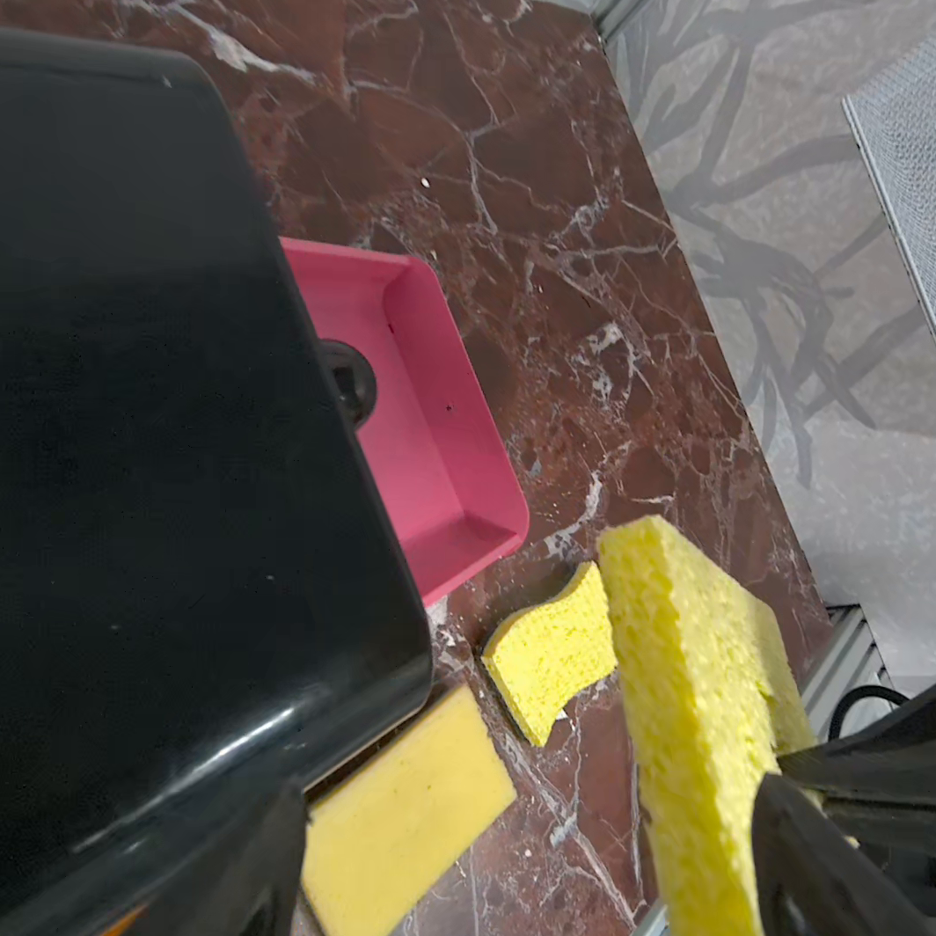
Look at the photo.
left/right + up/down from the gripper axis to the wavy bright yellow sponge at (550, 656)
Move 1.6 cm to the right and 18.7 cm down.
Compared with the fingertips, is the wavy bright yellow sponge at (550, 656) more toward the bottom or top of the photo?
The wavy bright yellow sponge at (550, 656) is nearer the top of the photo than the fingertips.
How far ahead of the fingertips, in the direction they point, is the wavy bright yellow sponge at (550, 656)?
It's 23.2 cm.
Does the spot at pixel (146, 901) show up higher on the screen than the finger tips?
No.
